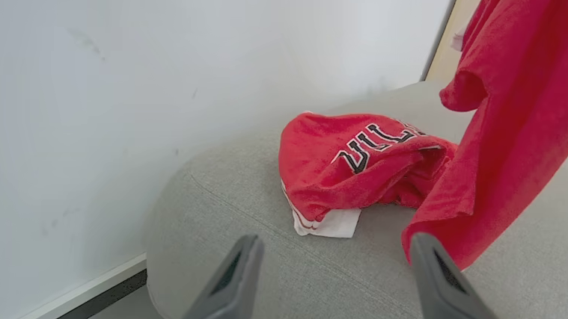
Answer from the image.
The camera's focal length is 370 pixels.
> Could you estimate how far pixel column 183, row 156 is from the camera? (Unit: cm)
About 66.4 centimeters from the camera.
> Could you estimate how far pixel column 180, row 58 is from the camera? (Unit: cm)
About 58.1 centimeters from the camera.
> Could you estimate how far pixel column 462, row 232 is from the camera? (Unit: cm)
About 29.9 centimeters from the camera.
> Could you estimate how far pixel column 562, row 95 is from the camera? (Unit: cm)
About 24.5 centimeters from the camera.
> Could you estimate how far pixel column 399, row 148 is from the camera? (Unit: cm)
About 37.4 centimeters from the camera.
> Could you estimate how far pixel column 354, row 166 is from the camera? (Unit: cm)
About 37.2 centimeters from the camera.
> Range to pixel column 126, row 86? (Unit: cm)
52.7 centimeters.
